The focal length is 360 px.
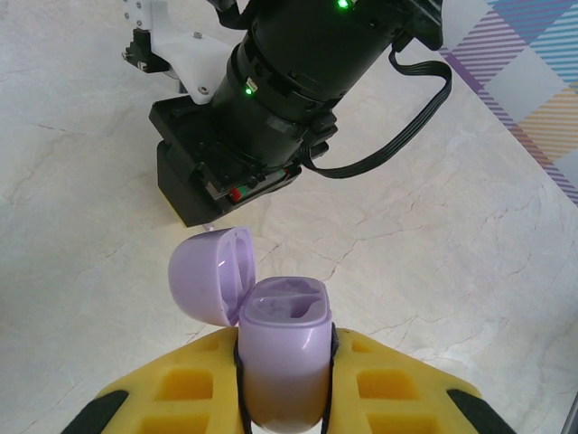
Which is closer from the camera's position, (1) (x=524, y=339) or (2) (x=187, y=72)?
(2) (x=187, y=72)

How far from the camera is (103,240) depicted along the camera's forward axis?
0.807 feet

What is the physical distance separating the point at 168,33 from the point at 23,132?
0.139 m

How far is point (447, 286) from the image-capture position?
0.351m

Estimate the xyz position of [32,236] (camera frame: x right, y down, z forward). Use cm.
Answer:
(-16.5, 1.2, 23.0)

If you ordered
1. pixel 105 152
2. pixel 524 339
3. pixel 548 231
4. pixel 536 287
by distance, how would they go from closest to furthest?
1. pixel 105 152
2. pixel 524 339
3. pixel 536 287
4. pixel 548 231

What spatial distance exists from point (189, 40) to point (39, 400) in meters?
0.226

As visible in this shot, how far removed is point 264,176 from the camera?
0.663 ft

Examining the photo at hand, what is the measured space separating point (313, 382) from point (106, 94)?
0.315 m

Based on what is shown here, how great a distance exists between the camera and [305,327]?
0.067 m

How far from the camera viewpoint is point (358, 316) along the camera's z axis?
0.296 metres

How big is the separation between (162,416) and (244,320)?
0.074ft

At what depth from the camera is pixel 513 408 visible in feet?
1.025

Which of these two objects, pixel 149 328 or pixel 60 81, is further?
pixel 60 81

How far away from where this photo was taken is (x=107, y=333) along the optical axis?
0.221 m

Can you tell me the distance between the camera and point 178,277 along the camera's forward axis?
8.0cm

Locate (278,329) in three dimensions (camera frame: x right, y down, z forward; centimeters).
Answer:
(-0.1, 2.1, 6.7)

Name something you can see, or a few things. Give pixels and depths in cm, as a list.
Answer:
- purple case (282, 339): 6.7 cm
